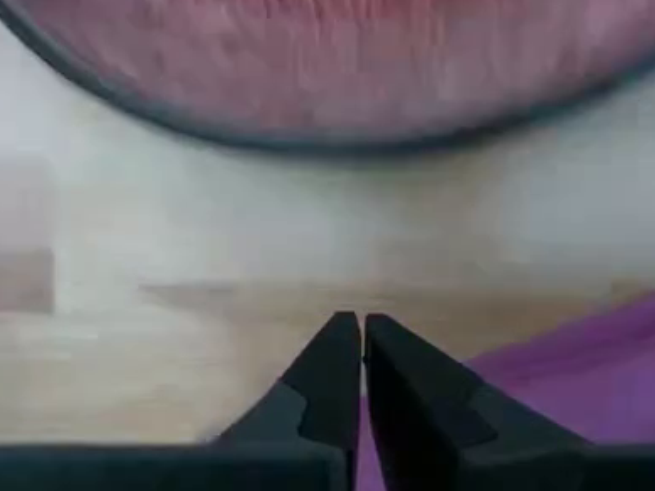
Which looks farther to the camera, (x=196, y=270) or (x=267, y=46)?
(x=196, y=270)

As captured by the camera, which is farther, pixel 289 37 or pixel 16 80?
pixel 16 80

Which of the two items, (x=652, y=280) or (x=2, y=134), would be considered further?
(x=2, y=134)

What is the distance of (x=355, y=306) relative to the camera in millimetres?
130

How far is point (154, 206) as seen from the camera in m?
0.138

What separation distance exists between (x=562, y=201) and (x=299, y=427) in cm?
8.6

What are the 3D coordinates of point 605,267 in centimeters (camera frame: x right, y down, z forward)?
(6.1, 0.5, 12.0)

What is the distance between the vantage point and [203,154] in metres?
0.135

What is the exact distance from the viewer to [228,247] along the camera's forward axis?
13.5 centimetres

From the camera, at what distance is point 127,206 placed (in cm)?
14.0

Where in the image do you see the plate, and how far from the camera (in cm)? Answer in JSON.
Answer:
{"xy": [367, 22], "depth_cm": 11.2}

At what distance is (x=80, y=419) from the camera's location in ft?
0.476

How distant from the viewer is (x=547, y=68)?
105 millimetres

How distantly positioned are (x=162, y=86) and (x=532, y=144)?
81 mm

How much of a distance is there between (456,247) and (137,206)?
0.262 feet

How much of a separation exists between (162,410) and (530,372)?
0.300 feet

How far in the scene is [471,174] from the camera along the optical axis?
124 mm

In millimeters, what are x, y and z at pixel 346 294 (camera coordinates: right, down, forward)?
(4, 12, 130)
